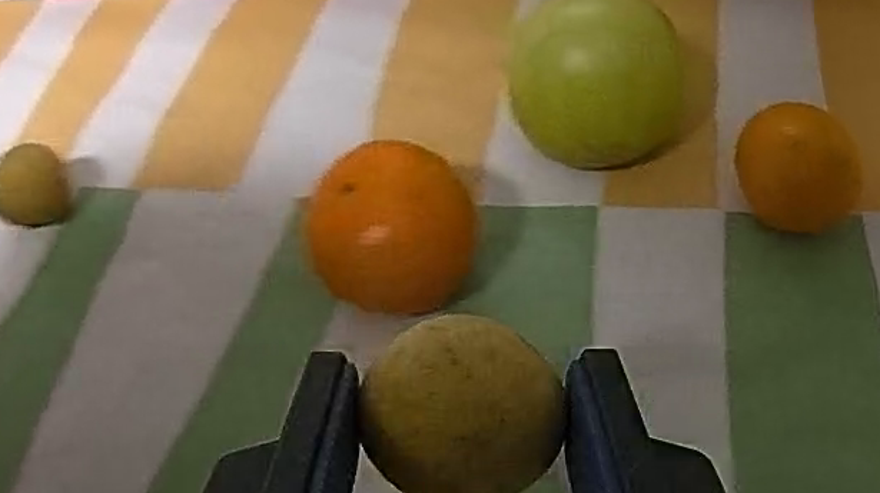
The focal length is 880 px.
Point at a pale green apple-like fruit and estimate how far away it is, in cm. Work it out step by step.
Location: (595, 76)
Endpoints: (514, 122), (679, 35)
Span in the image = √((679 − 514)² + (122 − 35)²) = 187 px
Real span ≈ 5.0 cm
Distance from the camera = focal length × real span ÷ span in the image = 880 × 5.0 ÷ 187 = 23.5 cm
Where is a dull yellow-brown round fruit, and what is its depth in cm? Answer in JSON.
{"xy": [462, 430], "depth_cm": 10.6}
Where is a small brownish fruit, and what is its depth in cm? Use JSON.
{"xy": [32, 180], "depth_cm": 24.3}
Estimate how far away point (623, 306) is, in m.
0.21
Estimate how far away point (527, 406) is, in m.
0.11
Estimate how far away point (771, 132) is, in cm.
20.8
